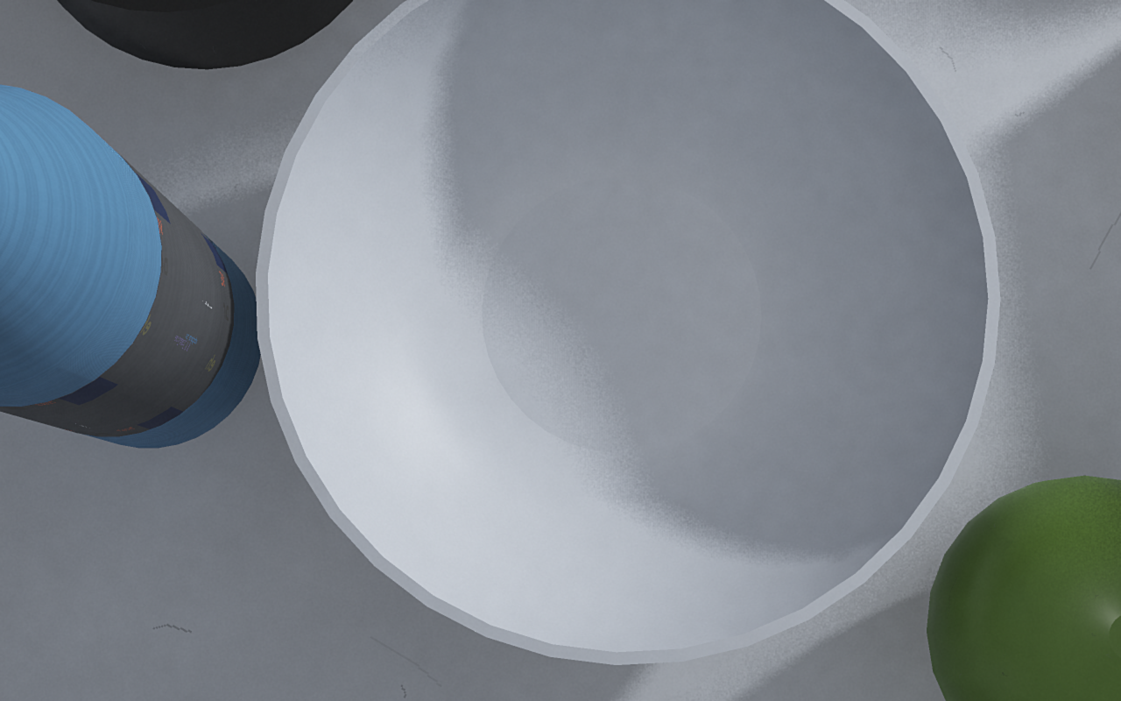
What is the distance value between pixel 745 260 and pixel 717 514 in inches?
2.73

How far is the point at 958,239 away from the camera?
1.373ft

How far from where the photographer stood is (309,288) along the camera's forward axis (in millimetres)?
424

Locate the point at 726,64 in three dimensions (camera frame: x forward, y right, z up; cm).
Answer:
(44.4, 4.4, 7.5)

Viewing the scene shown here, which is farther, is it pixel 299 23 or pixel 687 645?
pixel 299 23

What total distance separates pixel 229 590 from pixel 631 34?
0.594ft

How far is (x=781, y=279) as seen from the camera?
452 millimetres

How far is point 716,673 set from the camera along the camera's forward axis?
0.443 meters

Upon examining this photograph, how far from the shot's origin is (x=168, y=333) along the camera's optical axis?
0.358 meters

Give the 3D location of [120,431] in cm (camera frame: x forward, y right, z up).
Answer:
(40.2, -10.5, -1.9)

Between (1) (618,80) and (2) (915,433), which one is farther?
(1) (618,80)

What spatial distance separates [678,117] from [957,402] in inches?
4.28

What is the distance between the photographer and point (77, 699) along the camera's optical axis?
1.452ft

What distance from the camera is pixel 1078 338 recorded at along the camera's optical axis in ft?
1.490

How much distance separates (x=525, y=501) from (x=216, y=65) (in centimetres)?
14.7

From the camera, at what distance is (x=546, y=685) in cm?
44.3
